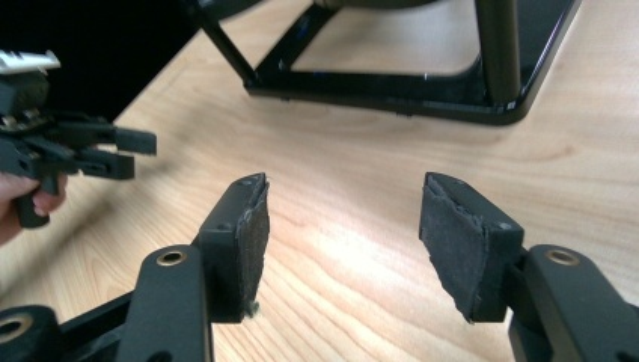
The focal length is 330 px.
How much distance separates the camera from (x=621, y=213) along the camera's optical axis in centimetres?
13.7

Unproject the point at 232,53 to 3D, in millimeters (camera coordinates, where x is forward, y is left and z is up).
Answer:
(319, 84, 124)

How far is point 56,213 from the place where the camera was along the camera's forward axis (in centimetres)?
43.8

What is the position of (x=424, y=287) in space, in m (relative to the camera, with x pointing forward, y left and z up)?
(0.158, -0.051, -0.052)

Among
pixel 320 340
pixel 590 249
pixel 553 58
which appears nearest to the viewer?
pixel 590 249

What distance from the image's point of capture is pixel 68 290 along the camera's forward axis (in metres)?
0.31

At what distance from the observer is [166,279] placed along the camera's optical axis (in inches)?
2.40

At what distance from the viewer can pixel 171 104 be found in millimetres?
458

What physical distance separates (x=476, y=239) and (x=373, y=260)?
4.38 inches

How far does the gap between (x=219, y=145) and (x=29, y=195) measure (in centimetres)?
17.8

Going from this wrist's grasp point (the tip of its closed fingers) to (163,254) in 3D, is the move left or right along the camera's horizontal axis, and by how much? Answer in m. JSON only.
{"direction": "left", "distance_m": 0.041}

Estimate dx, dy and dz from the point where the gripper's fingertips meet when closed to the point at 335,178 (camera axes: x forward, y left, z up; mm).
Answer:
(114, -3, 8)

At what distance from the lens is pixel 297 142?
10.65 inches

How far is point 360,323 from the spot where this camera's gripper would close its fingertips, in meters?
0.08

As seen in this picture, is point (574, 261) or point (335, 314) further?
point (335, 314)

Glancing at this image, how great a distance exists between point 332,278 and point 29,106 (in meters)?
0.32

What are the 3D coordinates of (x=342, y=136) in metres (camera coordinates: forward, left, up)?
(0.247, -0.018, 0.033)

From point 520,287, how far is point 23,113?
39.6 cm

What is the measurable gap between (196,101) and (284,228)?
0.885ft

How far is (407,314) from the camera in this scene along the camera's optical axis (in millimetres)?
155

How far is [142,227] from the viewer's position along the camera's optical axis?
0.31m

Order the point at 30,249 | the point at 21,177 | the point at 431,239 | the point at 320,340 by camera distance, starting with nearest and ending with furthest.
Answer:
the point at 431,239, the point at 320,340, the point at 21,177, the point at 30,249

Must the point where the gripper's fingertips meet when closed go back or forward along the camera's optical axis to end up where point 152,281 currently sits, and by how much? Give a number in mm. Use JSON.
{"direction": "back", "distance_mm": 52}

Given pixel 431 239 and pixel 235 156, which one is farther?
pixel 235 156

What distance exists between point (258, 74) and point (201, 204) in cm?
15.0

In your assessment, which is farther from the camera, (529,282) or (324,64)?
(324,64)

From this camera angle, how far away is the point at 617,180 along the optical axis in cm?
14.4
